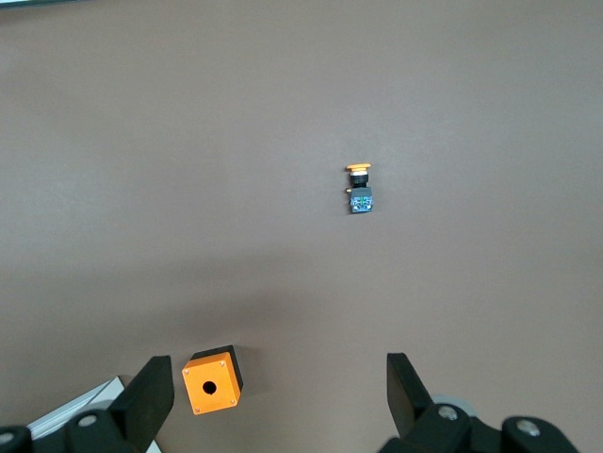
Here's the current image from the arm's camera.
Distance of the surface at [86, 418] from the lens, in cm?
10.4

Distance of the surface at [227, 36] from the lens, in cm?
58.9

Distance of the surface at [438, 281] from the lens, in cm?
61.9

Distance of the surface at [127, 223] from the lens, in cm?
61.8

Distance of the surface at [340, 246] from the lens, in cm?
61.6

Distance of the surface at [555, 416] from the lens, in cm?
63.6

